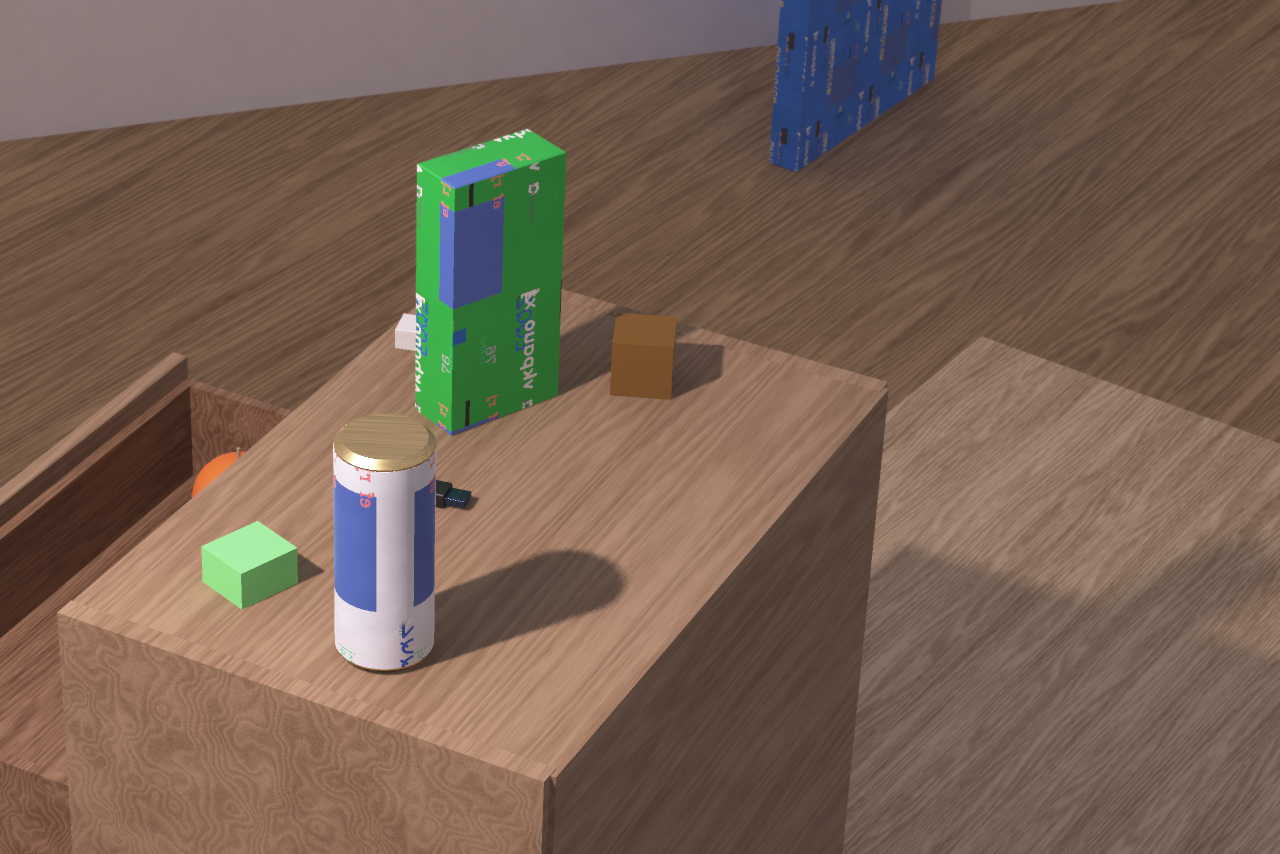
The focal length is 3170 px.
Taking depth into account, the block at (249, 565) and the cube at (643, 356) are 0.3 m apart.
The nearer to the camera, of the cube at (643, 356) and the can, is the can.
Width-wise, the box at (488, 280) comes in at 0.1 m.
